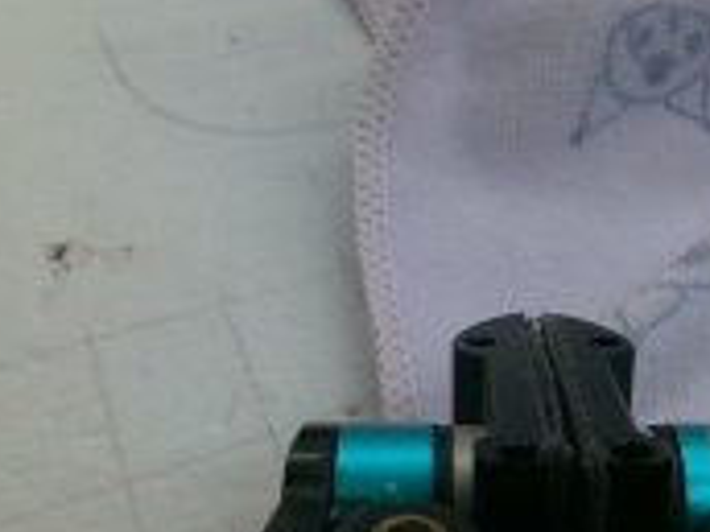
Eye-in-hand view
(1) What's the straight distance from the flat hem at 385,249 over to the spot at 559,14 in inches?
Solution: That's roughly 2.0 inches.
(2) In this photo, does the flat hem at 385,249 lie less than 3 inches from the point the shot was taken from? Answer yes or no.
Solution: no
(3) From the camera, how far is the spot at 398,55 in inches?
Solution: Depth: 5.7 inches.
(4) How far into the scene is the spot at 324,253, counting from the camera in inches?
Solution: Somewhere near 5.5 inches.
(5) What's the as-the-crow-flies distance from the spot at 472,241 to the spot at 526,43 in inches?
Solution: 1.4 inches or so.
